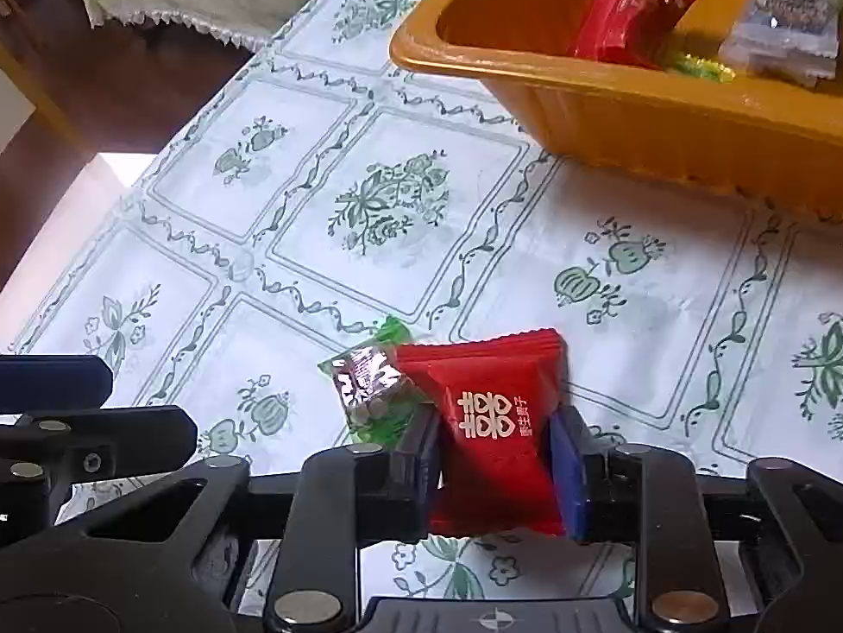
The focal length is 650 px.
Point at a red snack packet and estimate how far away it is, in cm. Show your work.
Position in the image: (494, 392)
Edge pixels: (478, 342), (482, 534)
Span in the image = √((482 − 478)² + (534 − 342)²) = 192 px
Physical span ≈ 4.2 cm
Distance from the camera = focal length × physical span ÷ span in the image = 650 × 4.2 ÷ 192 = 14.2 cm
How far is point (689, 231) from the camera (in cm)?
20.7
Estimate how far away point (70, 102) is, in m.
2.01
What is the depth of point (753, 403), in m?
0.17
